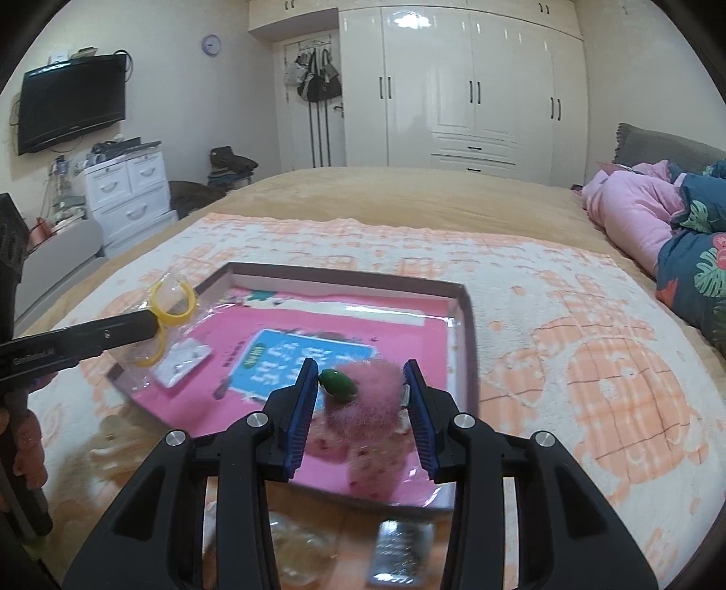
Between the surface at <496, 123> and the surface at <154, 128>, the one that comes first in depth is the surface at <154, 128>.
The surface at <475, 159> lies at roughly 2.12 m from the camera.
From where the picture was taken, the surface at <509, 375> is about 0.21 m away.
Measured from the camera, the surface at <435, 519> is 0.11 m away.
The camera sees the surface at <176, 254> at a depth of 0.47 m.
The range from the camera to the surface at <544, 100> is 1.59 m.
